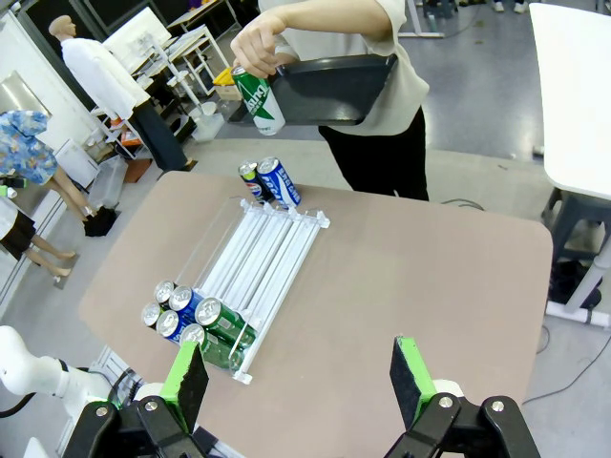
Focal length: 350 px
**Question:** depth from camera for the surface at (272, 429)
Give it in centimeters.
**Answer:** 54.3 centimeters

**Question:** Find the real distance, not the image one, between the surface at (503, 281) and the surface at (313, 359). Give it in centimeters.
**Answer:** 36.4 centimeters

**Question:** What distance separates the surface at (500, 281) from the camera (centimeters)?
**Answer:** 54.1 centimeters

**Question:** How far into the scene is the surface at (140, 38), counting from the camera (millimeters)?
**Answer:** 2650 millimeters

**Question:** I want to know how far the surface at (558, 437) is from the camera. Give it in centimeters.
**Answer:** 94.4 centimeters

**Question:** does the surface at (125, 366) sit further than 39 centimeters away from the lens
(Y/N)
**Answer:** Y

